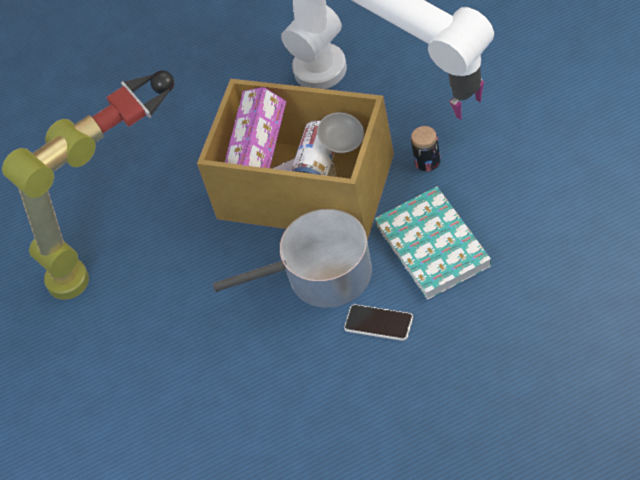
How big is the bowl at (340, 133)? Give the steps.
Physical size ≈ 10.8 cm
Edge pixels: (317, 133), (363, 133)
Apparent size = 363 - 317 = 46 px
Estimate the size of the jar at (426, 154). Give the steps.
Physical size ≈ 11.2 cm
Edge pixels: (421, 126), (429, 170)
Apparent size = √((429 - 421)² + (170 - 126)²) = 45 px
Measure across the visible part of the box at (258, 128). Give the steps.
Physical size ≈ 10.0 cm
Edge pixels: (235, 122), (277, 133)
Apparent size = √((277 - 235)² + (133 - 122)²) = 43 px
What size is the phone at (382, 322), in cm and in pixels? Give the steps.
Physical size ≈ 14.5 cm
Edge pixels: (347, 317), (409, 327)
Apparent size = √((409 - 347)² + (327 - 317)²) = 63 px
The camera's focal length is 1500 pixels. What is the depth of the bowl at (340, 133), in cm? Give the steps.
Distance from the camera = focal length · physical size / apparent size = 1500 · 10.8 / 46 = 352.2 cm
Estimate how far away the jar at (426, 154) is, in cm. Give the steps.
Distance from the camera = focal length · physical size / apparent size = 1500 · 11.2 / 45 = 373.3 cm
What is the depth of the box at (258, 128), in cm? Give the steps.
Distance from the camera = focal length · physical size / apparent size = 1500 · 10.0 / 43 = 348.8 cm
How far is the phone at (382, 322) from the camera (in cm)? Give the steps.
Distance from the camera = focal length · physical size / apparent size = 1500 · 14.5 / 63 = 345.2 cm
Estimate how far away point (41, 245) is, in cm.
344.0
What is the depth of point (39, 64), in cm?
403.9
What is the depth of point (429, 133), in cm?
356.0
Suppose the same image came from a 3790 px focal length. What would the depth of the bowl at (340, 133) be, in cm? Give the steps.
Distance from the camera = focal length · physical size / apparent size = 3790 · 10.8 / 46 = 889.8 cm
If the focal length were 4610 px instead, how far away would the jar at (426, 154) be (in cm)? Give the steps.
Distance from the camera = focal length · physical size / apparent size = 4610 · 11.2 / 45 = 1147.4 cm
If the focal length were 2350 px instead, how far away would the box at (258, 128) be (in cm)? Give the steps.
Distance from the camera = focal length · physical size / apparent size = 2350 · 10.0 / 43 = 546.5 cm
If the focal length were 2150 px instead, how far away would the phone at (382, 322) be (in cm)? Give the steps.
Distance from the camera = focal length · physical size / apparent size = 2150 · 14.5 / 63 = 494.8 cm
